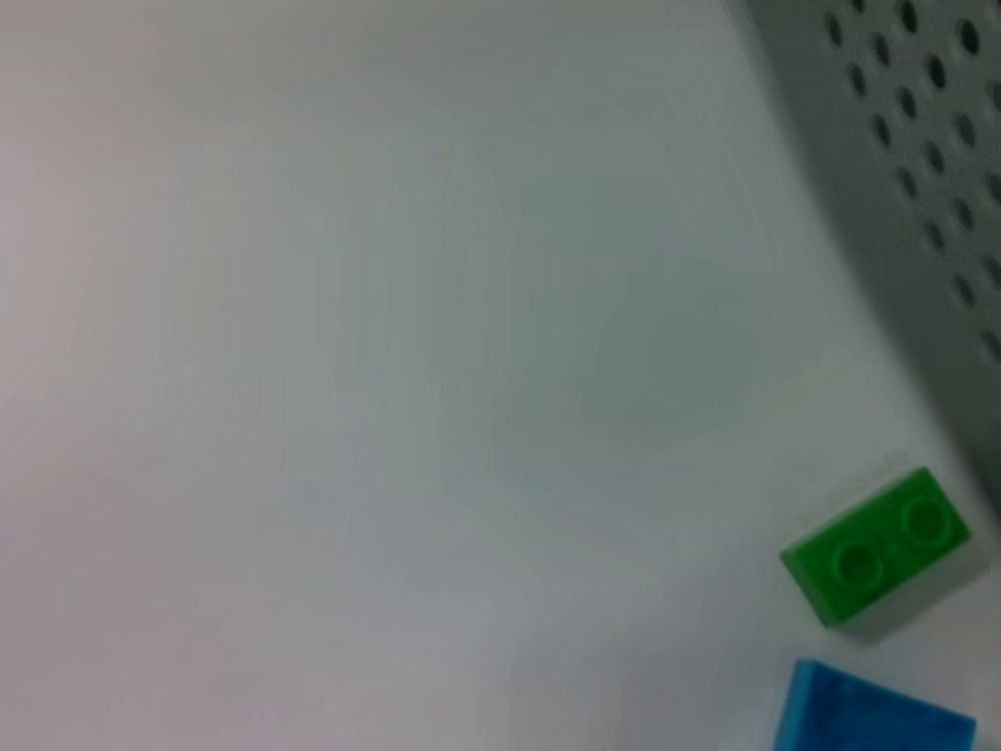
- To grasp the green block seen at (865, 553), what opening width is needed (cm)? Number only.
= 1.6
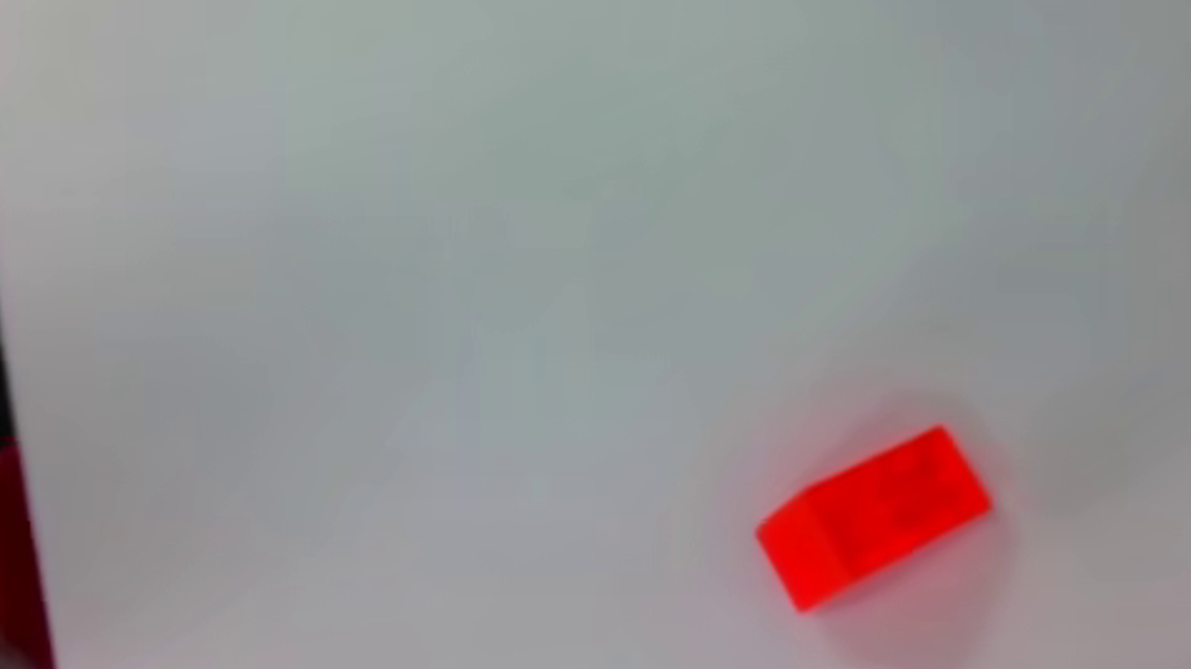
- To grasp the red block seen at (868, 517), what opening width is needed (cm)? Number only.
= 1.5
